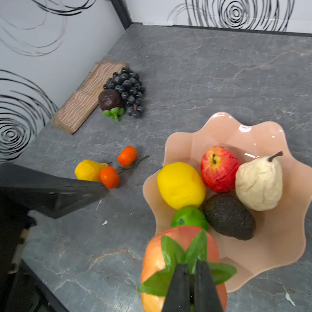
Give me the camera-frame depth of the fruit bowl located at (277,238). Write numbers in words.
Twenty-four centimetres
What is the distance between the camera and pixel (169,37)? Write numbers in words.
Sixty-four centimetres
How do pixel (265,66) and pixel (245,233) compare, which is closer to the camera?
Pixel (245,233)
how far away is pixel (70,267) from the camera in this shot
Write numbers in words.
Thirty-nine centimetres
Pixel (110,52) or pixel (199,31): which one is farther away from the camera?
Pixel (110,52)
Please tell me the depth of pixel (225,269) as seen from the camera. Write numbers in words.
Ten centimetres
